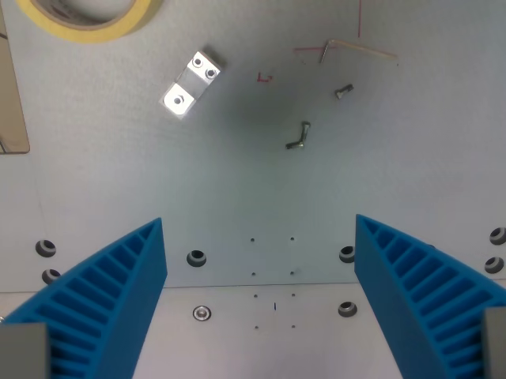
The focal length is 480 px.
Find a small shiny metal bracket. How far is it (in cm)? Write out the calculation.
Pixel: (190, 84)
Endpoints: (179, 75), (202, 93)
Size in the image = sqrt((202 - 179)^2 + (93 - 75)^2) = 29 px
Actual size ≈ 1.7 cm
Depth = focal length * actual size / size in the image = 480 * 1.7 / 29 = 28.1 cm
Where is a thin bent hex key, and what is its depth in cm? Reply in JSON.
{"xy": [356, 46], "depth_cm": 28.4}
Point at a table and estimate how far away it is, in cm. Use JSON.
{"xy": [237, 189], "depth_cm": 32.2}
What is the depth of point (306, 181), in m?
0.321
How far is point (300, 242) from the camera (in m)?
0.340
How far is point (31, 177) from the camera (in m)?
0.315
